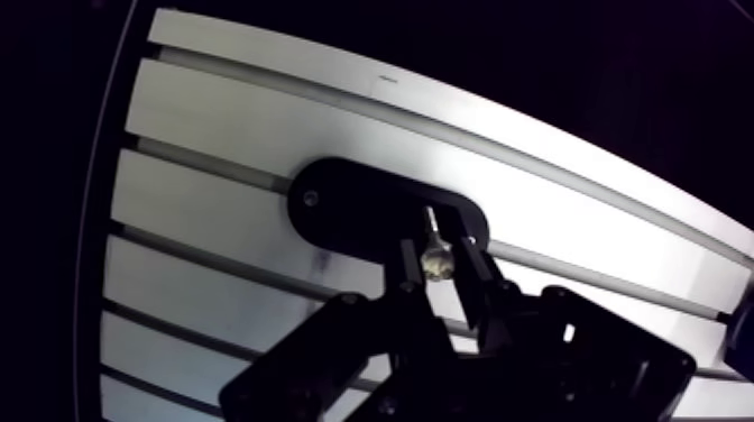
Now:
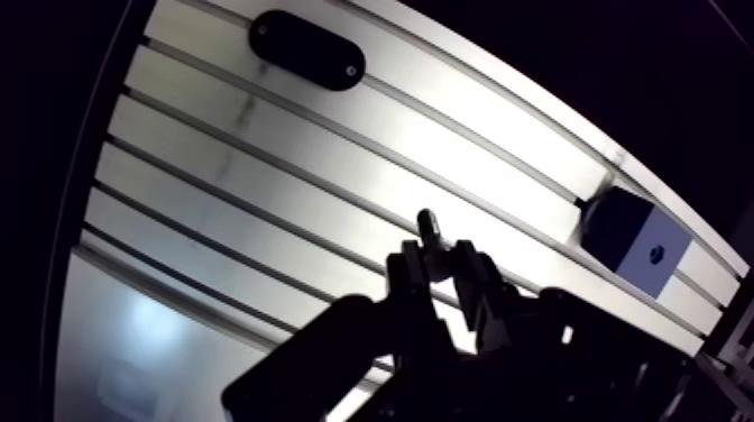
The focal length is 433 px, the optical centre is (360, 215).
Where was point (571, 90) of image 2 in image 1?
[721, 188]
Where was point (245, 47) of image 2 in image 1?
[286, 225]
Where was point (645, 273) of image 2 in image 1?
out of view
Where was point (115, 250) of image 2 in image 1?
out of view
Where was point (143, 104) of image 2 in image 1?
[140, 324]
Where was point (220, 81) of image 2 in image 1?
[254, 284]
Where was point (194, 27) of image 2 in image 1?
[190, 199]
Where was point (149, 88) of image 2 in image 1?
[143, 300]
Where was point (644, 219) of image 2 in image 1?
out of view
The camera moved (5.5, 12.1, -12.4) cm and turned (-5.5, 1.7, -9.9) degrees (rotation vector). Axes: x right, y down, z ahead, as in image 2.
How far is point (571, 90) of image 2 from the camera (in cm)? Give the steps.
In image 1: (721, 188)
Lens distortion: too large to triangulate
Depth: about 36.1 cm
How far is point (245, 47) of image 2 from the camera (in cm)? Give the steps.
In image 1: (286, 225)
Lens distortion: too large to triangulate
Depth: about 34.1 cm
